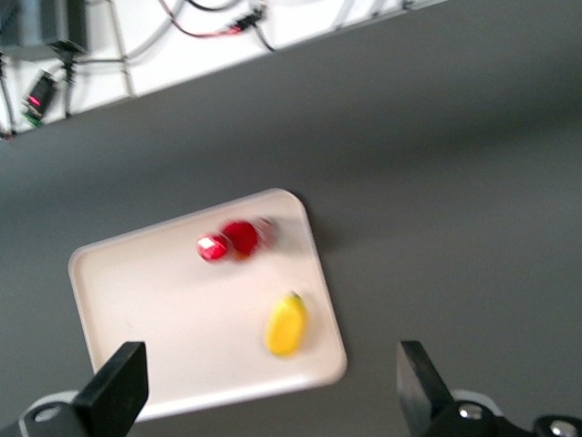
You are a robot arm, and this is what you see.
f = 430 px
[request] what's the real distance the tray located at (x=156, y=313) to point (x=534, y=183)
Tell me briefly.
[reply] Just about 54.1 cm.
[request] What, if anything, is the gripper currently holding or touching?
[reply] Nothing appears to be held.
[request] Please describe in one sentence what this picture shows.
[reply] A pale tray holding a yellow object and some shiny red items rests on a dark grey surface, with two black gripper fingers visible at the bottom of the view.
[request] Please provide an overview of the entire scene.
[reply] A light-coloured tray with rounded corners lies on a plain grey surface and contains a yellow object and a cluster of red items. Cables and small electronic devices are visible against a white area at the upper left. Two black gripper fingers extend into view from the bottom edge.
